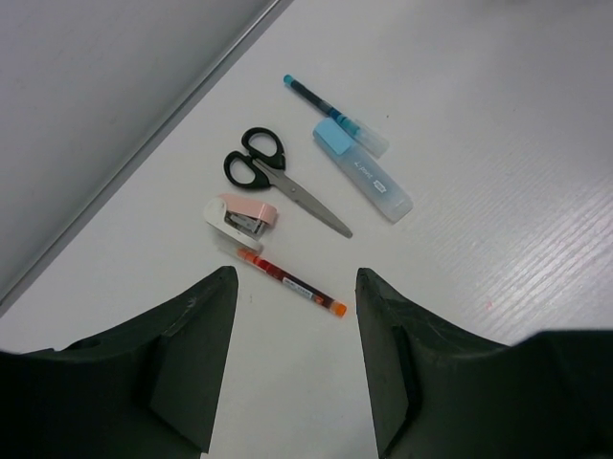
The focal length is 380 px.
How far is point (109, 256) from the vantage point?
0.418m

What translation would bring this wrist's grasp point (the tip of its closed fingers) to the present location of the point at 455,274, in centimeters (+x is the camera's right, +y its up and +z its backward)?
(11.1, -1.3, -11.9)

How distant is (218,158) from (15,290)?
0.361m

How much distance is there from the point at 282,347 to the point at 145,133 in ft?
1.135

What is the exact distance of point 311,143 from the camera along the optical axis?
35.1cm

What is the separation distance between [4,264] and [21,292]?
0.166 ft

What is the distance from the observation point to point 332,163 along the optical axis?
0.335 metres

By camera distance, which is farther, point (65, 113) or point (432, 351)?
point (65, 113)

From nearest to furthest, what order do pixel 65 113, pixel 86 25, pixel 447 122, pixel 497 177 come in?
pixel 497 177 → pixel 447 122 → pixel 86 25 → pixel 65 113

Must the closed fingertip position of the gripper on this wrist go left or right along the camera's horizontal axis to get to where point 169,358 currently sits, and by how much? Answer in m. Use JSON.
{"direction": "left", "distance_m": 0.024}

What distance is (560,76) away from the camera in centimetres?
27.8

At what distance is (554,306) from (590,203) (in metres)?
0.074

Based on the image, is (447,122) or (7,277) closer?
(447,122)

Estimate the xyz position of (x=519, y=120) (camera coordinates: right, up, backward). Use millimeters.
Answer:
(160, 87, -281)

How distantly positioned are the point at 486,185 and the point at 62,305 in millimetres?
458

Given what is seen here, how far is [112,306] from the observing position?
395 mm

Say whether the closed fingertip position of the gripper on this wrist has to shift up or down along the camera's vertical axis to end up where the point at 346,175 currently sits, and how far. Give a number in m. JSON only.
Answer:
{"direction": "up", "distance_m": 0.068}

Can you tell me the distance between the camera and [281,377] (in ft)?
0.983

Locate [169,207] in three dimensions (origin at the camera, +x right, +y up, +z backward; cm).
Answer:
(-15.0, 2.8, -40.1)

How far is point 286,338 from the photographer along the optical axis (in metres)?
0.307

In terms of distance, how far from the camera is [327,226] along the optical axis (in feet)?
1.053

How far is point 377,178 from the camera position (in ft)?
0.988

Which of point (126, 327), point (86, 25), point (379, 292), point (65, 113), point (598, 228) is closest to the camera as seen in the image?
point (126, 327)

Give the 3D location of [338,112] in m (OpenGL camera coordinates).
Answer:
(0.027, 0.111, -0.341)

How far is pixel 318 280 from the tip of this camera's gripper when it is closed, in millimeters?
162

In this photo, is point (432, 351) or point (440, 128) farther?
point (440, 128)

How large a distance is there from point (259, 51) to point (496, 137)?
271mm
